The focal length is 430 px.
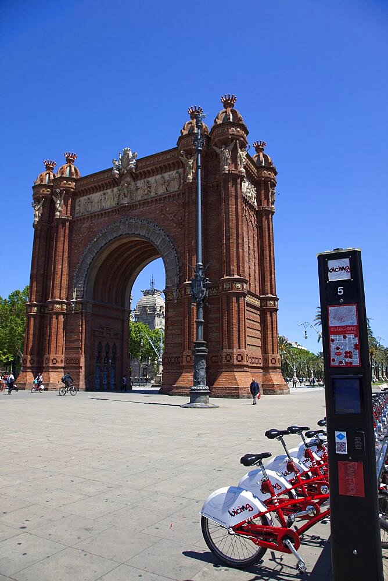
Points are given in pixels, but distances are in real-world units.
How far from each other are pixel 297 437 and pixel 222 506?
7118 mm

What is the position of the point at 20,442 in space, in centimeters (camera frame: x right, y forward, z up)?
(-390, 966, -340)

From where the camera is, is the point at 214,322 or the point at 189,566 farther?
the point at 214,322

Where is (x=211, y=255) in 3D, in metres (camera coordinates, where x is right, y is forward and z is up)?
(1.23, 30.02, 2.45)

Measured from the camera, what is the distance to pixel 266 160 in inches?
1423

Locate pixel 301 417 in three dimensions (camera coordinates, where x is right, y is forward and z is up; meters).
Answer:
(3.73, 15.01, -4.42)

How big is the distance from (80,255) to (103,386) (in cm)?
1171

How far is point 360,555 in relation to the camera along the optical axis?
308 centimetres

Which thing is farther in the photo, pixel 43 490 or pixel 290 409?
pixel 290 409

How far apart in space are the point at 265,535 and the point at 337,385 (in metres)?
1.56

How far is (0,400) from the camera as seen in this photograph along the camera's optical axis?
24.0 m

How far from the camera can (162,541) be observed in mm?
4316

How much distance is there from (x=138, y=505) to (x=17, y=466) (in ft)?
10.1

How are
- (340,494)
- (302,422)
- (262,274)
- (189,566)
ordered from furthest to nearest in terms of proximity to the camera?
(262,274)
(302,422)
(189,566)
(340,494)

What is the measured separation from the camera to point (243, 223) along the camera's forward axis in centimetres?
3094

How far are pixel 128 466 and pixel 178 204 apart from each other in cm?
2691

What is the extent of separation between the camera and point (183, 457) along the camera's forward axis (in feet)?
26.6

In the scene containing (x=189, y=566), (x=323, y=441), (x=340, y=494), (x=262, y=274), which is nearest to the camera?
(x=340, y=494)

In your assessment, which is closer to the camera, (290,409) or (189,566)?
(189,566)

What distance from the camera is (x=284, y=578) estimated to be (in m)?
3.61

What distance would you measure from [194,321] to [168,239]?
712 cm

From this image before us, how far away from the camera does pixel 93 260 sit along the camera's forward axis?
36656 millimetres

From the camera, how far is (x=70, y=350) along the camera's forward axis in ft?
119
